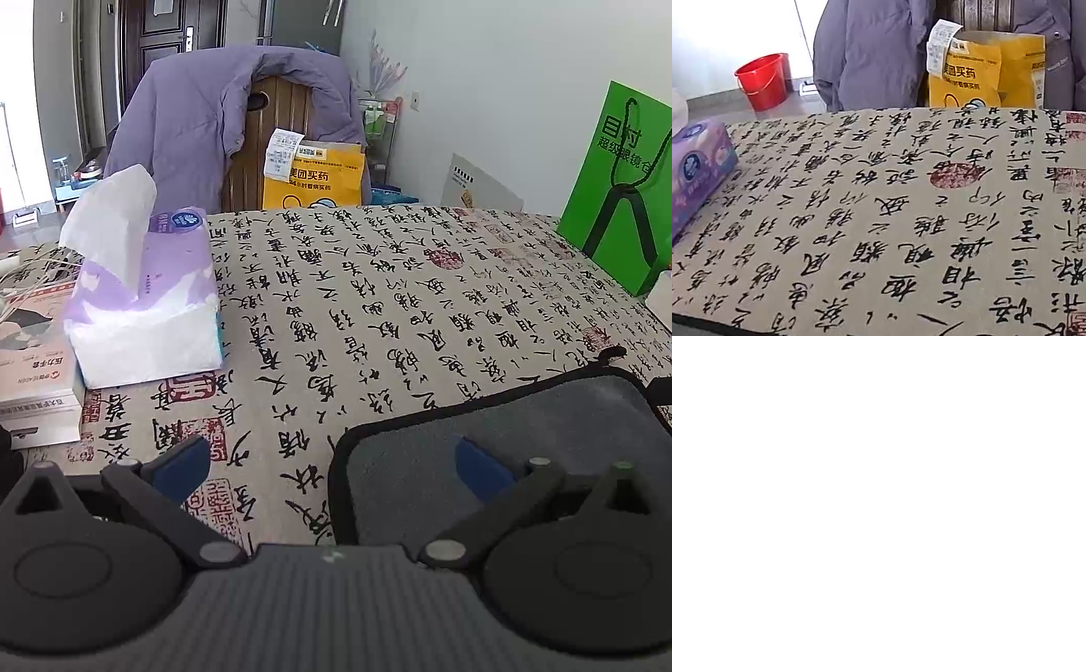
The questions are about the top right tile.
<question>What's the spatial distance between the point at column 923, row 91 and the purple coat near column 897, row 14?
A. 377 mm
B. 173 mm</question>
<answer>B</answer>
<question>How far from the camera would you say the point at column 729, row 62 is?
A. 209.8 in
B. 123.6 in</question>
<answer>B</answer>
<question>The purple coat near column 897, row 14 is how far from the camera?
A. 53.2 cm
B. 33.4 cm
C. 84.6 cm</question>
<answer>C</answer>
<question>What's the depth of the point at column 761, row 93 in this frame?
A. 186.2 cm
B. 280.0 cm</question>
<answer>B</answer>
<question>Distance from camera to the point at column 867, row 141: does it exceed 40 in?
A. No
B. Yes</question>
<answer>A</answer>
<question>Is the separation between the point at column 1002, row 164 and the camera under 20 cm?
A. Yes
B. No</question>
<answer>B</answer>
